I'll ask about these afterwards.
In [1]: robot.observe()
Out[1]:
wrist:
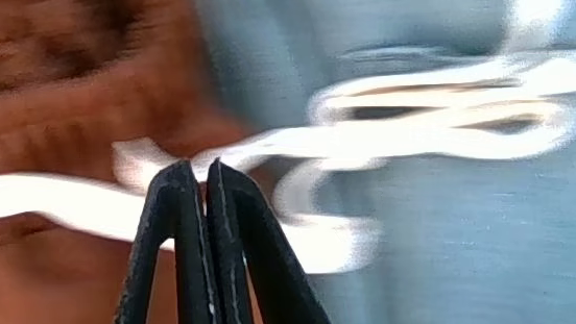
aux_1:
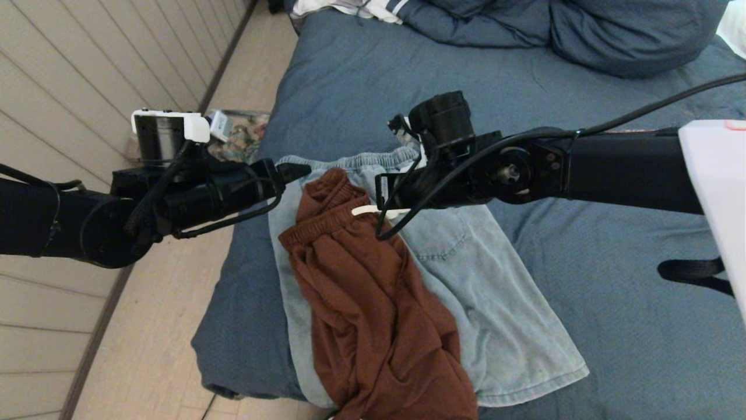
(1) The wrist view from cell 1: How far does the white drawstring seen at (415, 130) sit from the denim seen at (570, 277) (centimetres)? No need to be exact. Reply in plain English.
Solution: The segment joining the denim seen at (570, 277) and the white drawstring seen at (415, 130) has a length of 6 cm.
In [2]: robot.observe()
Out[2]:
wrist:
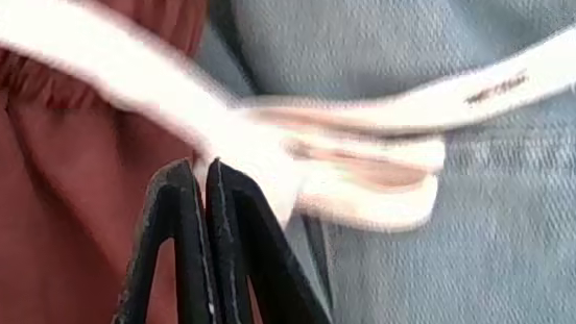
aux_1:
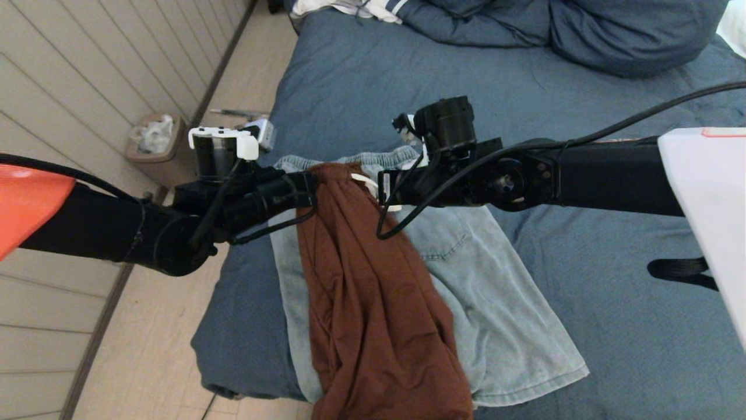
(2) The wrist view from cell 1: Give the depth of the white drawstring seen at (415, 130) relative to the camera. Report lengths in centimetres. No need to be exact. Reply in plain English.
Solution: The camera's distance to the white drawstring seen at (415, 130) comes out to 18 cm.
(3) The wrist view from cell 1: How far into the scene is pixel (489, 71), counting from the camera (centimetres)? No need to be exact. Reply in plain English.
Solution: The depth of pixel (489, 71) is 17 cm.
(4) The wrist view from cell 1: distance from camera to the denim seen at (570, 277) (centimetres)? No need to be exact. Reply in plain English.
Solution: The denim seen at (570, 277) lies at roughly 19 cm from the camera.
